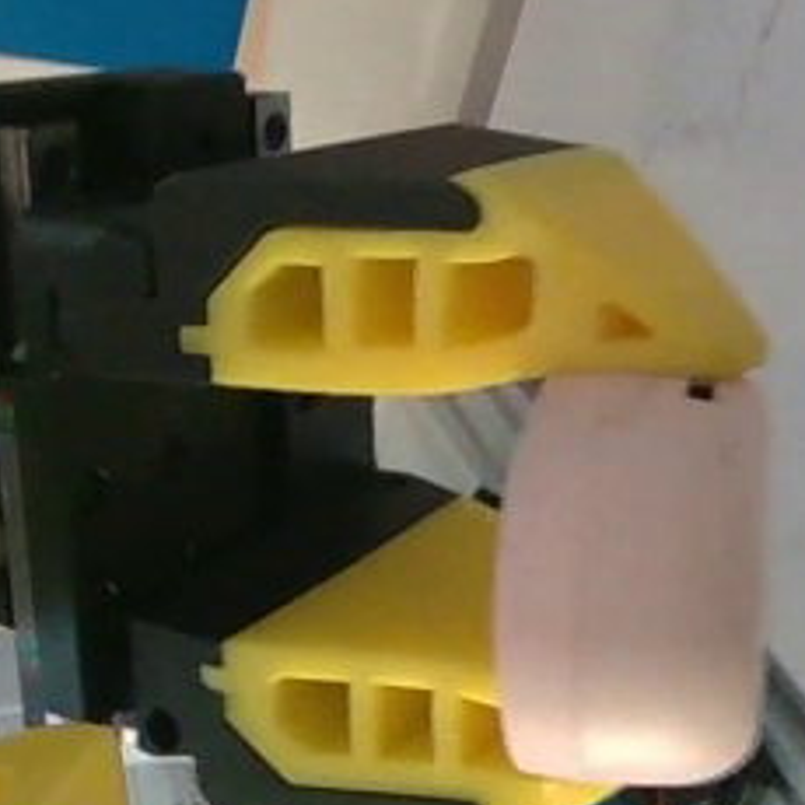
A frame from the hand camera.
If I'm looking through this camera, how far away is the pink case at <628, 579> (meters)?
Looks like 0.135m.
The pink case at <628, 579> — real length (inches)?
Approximately 1.6in.
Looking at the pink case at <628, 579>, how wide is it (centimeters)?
I'd estimate 2.7cm.
